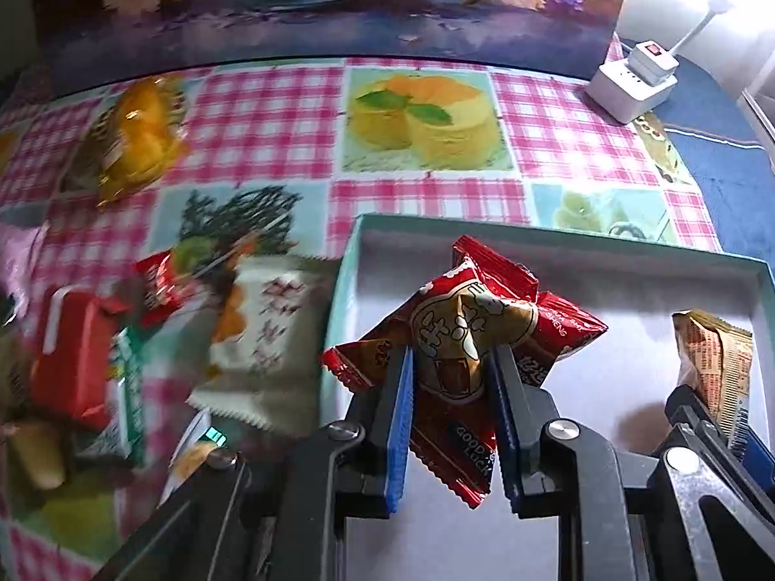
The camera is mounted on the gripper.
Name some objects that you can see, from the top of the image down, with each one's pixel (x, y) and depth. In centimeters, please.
white power adapter: [653, 64]; 29.0 cm
white power adapter: [623, 93]; 29.4 cm
yellow snack packet: [142, 140]; 18.8 cm
brown snack packet: [716, 354]; 15.7 cm

